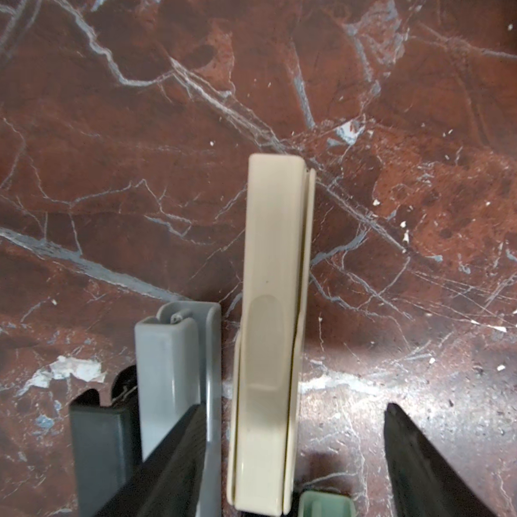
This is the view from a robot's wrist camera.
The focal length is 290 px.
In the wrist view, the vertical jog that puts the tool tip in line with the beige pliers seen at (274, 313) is 0.02 m up.
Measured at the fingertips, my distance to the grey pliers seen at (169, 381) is 0.05 m.
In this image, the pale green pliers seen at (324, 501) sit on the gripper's right.
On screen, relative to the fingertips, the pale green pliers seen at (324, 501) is lower.
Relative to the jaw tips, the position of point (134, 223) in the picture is higher.
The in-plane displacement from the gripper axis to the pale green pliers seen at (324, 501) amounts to 0.02 m right and 0.08 m down.
